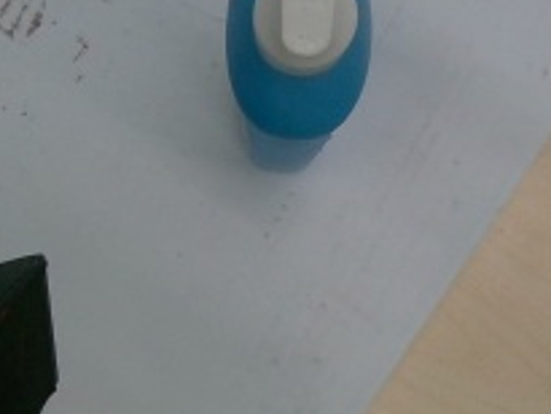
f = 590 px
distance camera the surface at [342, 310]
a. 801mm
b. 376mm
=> b. 376mm
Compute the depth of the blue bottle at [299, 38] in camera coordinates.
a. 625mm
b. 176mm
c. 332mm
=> b. 176mm
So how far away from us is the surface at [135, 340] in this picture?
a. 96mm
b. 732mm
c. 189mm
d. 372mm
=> d. 372mm
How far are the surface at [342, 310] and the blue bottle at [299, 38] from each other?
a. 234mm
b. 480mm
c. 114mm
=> a. 234mm
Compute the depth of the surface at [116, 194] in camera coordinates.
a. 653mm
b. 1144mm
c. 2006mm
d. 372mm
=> d. 372mm
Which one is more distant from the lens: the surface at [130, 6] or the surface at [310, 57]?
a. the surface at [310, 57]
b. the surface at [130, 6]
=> b. the surface at [130, 6]
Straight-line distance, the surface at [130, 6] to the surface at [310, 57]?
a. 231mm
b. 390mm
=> a. 231mm
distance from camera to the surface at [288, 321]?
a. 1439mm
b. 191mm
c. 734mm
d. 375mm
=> d. 375mm
